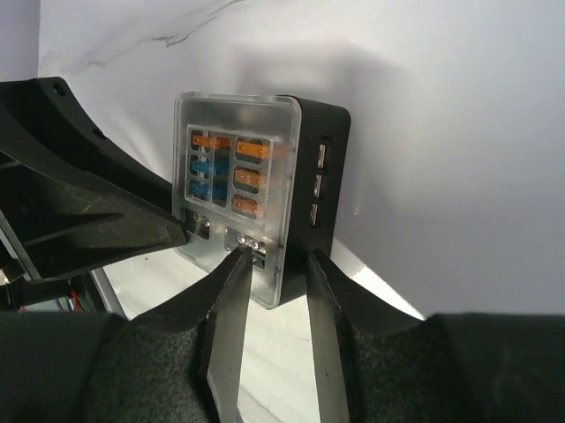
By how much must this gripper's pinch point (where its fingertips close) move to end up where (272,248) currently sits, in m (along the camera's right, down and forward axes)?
(0.000, -0.004, -0.005)

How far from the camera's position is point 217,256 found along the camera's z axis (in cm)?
17.2

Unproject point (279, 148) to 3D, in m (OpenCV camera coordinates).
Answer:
(-0.002, -0.025, 0.135)

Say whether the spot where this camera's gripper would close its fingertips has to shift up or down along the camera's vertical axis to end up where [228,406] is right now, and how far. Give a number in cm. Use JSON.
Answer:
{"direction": "down", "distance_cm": 3.2}

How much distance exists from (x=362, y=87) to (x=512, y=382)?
13.3 cm

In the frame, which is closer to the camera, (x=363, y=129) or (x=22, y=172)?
(x=363, y=129)

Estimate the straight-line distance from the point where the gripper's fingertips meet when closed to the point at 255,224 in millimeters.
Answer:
15

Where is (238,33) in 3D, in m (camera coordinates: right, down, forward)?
(-0.026, -0.102, 0.195)

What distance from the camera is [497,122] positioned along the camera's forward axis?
0.111m

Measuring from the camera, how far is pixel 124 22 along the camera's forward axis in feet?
0.984

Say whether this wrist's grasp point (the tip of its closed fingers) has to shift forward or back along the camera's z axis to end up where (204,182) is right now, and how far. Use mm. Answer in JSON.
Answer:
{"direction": "forward", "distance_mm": 24}

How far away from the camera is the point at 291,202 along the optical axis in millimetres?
134

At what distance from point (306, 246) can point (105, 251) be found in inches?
4.52

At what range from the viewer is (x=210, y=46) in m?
0.214

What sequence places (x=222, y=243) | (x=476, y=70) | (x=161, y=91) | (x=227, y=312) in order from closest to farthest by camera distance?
(x=227, y=312) < (x=476, y=70) < (x=222, y=243) < (x=161, y=91)

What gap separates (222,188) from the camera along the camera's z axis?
0.536 ft

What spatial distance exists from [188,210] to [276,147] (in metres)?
0.073

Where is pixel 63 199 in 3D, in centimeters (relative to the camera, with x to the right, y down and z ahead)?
(-11.4, -0.7, 17.7)

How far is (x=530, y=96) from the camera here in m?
0.105

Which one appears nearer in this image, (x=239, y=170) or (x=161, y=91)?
(x=239, y=170)

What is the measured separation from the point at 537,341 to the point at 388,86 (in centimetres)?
12.2

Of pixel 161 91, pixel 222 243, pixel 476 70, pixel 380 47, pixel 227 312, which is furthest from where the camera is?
pixel 161 91

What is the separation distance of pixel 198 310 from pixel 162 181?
0.477 ft

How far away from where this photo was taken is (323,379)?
91 millimetres

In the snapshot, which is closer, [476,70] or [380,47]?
[476,70]

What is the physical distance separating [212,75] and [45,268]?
0.146 m

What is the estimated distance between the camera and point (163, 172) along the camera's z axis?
0.901ft
